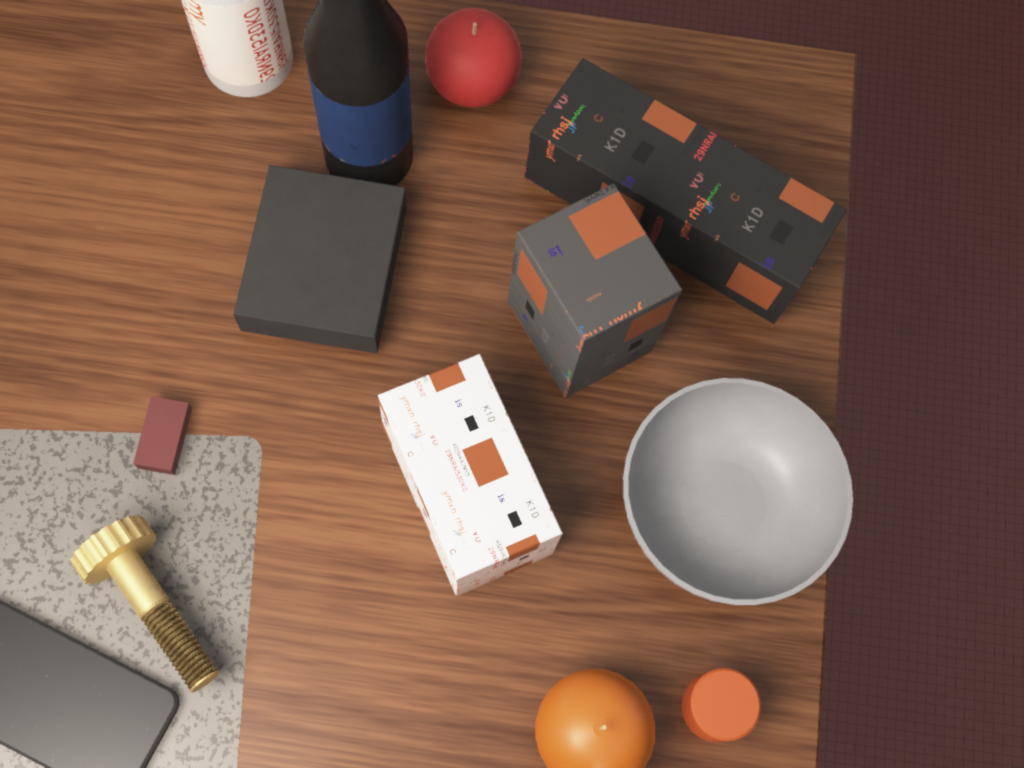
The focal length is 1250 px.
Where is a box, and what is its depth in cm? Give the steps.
Location: (321, 259)
Endpoints: (304, 340), (336, 176)
Apparent span = √((336 − 304)² + (340 − 176)²) = 167 px
True span ≈ 10.9 cm
Distance from the camera = focal length × true span / apparent span = 1250 × 10.9 / 167 = 81.6 cm
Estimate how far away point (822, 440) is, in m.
0.768
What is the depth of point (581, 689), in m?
0.698
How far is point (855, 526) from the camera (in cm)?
150.6
